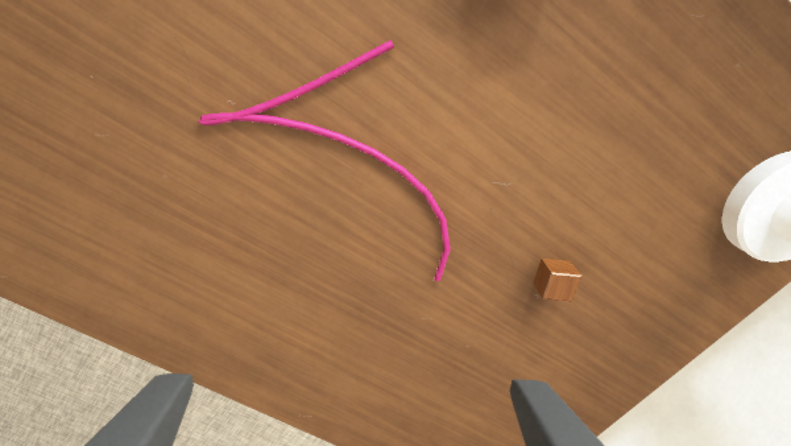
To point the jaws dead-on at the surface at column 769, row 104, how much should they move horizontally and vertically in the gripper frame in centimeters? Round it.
right: 30, up: 1
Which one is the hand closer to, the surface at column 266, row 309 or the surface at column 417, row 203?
surface at column 417, row 203
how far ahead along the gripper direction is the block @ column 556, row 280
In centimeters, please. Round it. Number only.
25
